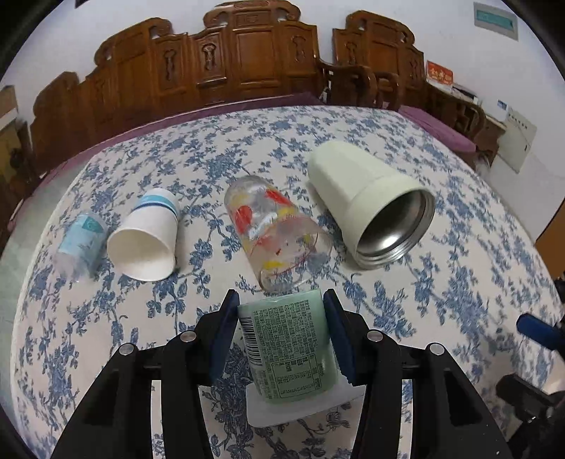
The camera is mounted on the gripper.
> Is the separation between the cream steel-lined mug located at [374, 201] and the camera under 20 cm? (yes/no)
yes
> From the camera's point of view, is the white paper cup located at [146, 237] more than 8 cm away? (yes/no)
yes
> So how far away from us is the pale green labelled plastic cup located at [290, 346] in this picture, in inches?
3.7 in
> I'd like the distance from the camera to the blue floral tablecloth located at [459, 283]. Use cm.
17.8 cm
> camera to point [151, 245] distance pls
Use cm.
16.7 cm
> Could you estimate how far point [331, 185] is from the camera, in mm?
197 mm
